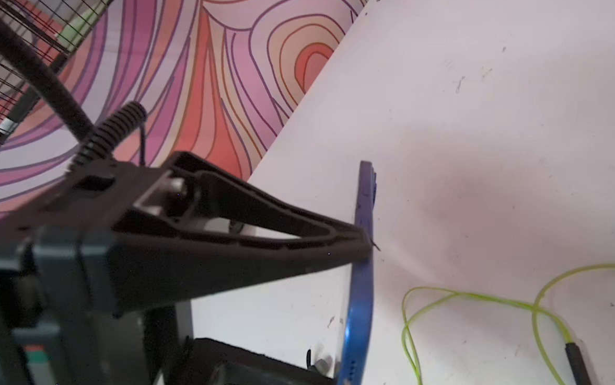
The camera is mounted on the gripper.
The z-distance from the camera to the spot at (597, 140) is 23 centimetres.
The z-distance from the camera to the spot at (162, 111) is 60 centimetres.
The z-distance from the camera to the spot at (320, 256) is 11 centimetres.
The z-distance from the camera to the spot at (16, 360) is 10 centimetres.
